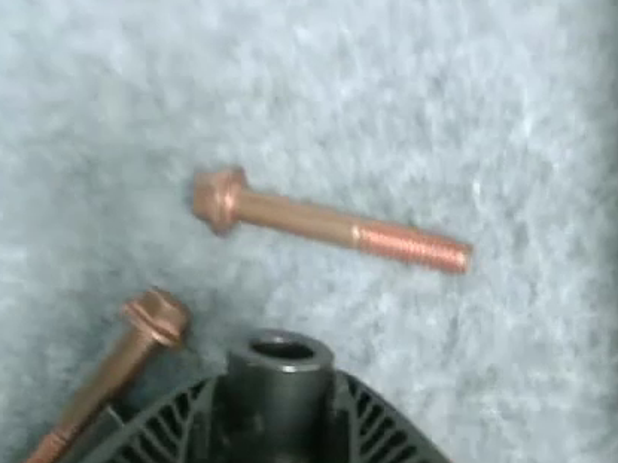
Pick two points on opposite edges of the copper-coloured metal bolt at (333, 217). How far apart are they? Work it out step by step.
True span ≈ 6.5 cm
Edges: (194, 195), (439, 235)
Apparent span = √((439 − 194)² + (235 − 195)²) = 248 px
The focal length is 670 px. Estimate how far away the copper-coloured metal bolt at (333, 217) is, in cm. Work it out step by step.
Distance = focal length × true span ÷ apparent span = 670 × 6.5 ÷ 248 = 17.6 cm
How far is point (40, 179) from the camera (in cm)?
20.9
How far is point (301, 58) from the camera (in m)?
0.199
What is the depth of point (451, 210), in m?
0.176
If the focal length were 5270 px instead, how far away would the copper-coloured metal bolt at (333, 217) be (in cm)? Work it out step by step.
Distance = focal length × true span ÷ apparent span = 5270 × 6.5 ÷ 248 = 138.1 cm
